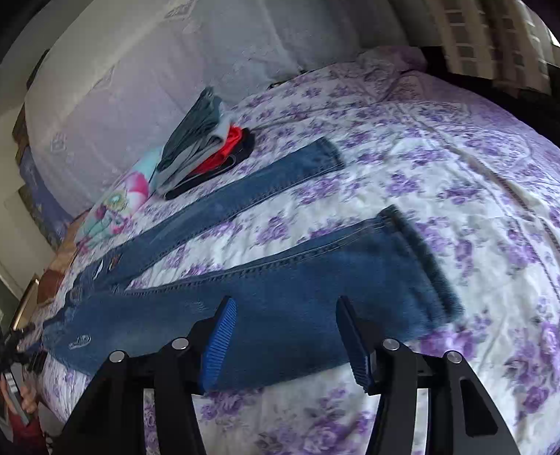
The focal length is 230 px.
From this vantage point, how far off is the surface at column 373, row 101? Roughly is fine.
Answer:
50 cm.
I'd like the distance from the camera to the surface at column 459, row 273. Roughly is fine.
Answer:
13 cm.
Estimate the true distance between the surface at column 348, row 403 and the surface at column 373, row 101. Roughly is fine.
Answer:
64 cm.
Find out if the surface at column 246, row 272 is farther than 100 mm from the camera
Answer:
Yes.
